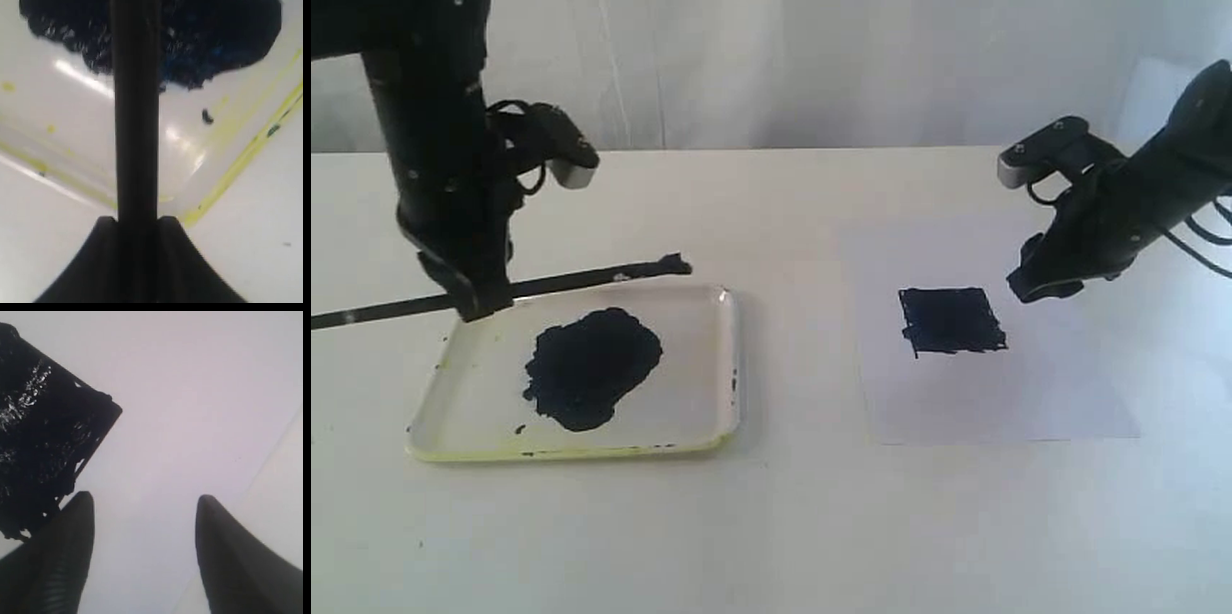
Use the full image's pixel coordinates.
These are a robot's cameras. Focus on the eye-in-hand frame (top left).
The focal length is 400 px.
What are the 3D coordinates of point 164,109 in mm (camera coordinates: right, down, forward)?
(7, -25, 229)

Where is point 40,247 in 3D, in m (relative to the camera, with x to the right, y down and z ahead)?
(-0.079, 0.068, 0.282)

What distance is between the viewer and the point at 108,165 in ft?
0.813

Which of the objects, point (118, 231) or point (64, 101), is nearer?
point (118, 231)

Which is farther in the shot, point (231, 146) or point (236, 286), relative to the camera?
point (236, 286)

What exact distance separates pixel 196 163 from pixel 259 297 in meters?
0.113

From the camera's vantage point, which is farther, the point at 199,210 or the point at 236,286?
the point at 236,286

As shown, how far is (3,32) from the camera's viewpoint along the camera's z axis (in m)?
0.216

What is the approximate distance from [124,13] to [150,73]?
0.015 metres

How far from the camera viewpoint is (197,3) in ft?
0.651

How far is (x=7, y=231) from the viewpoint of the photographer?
0.277 meters

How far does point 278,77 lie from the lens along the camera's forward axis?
0.710ft

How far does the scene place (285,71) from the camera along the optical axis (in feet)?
0.701

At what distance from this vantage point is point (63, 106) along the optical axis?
0.762 feet

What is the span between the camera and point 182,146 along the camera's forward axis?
0.784 ft

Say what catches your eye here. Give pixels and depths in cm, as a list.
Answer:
- black stick (136, 86): 9.6 cm
- blob (214, 21): 20.2 cm

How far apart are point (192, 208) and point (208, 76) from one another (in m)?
0.087

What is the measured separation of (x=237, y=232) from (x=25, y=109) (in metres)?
0.155
